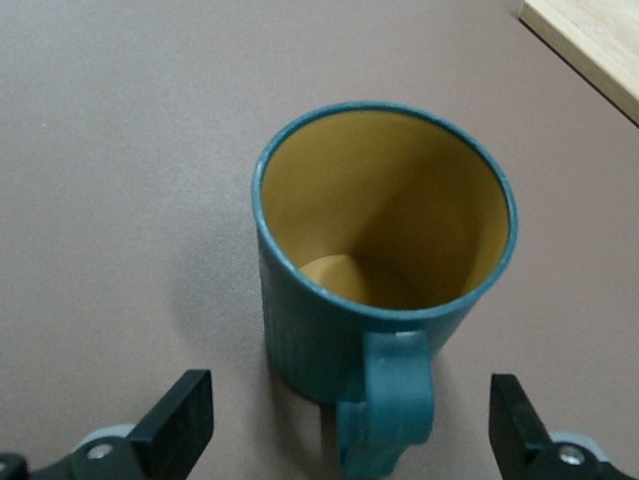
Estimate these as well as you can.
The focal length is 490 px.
With an aperture of 10 cm, is the gripper too narrow for the cup?
Answer:
No.
In comparison to the wooden cutting board seen at 619,34, how is the cup placed relative to the camera: closer or farther?
Answer:
Closer.
With the wrist camera held in place, toward which side should the wooden cutting board seen at 619,34 be moved to centre it horizontally in the image?
Answer:
Left.
With the wooden cutting board seen at 619,34 as the goal, is the required motion of the cup to the left or to the right in the image?
Answer:
Right.
Which way, up or down in the image, would the cup have to slide to end up at the wooden cutting board seen at 619,34?
Answer:
Up.
